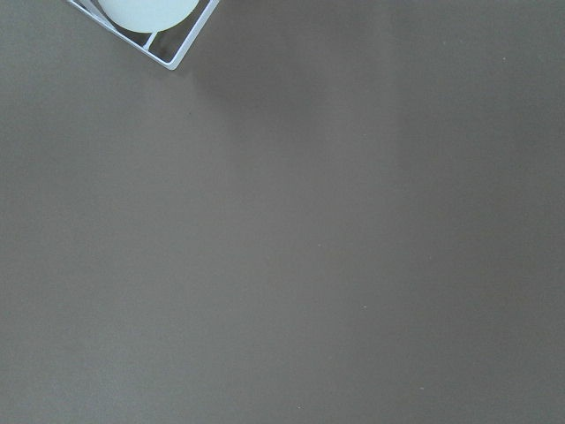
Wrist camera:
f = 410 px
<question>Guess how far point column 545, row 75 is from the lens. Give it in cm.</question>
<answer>36.7 centimetres</answer>
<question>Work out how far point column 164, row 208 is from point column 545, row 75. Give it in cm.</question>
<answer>36.1 centimetres</answer>
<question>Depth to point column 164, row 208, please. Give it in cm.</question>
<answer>36.6 centimetres</answer>
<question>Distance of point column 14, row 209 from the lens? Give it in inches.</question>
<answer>14.4 inches</answer>
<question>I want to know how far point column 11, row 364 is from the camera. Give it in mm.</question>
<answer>367 millimetres</answer>
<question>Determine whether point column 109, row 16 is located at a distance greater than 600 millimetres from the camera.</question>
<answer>No</answer>
